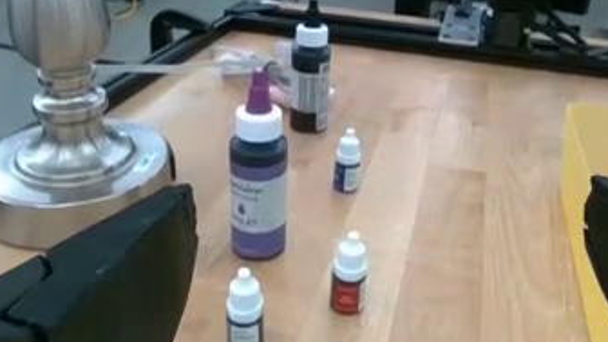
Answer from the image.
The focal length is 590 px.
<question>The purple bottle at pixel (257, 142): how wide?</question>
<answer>1.3 in.</answer>
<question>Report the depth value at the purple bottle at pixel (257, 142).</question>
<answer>13.0 in.</answer>
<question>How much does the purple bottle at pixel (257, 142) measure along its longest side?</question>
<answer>4.5 in.</answer>
